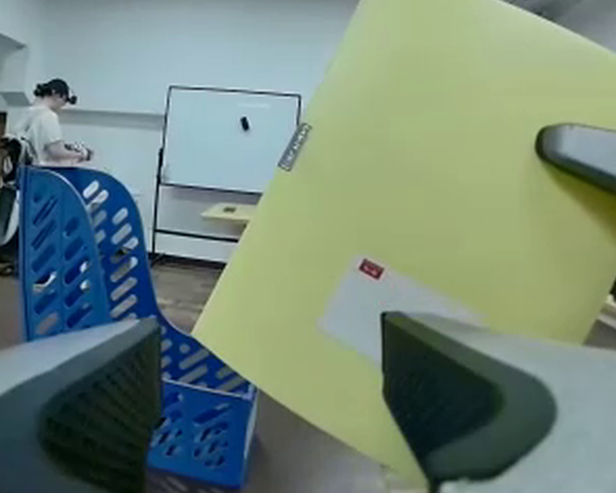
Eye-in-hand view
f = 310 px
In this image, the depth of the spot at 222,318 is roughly 23.5cm.
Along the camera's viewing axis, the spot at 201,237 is 277.9cm out.
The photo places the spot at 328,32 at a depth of 243.2cm.
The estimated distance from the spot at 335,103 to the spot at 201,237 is 275.5cm.
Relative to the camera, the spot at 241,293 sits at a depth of 23.0cm.
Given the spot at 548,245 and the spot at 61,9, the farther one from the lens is the spot at 61,9.
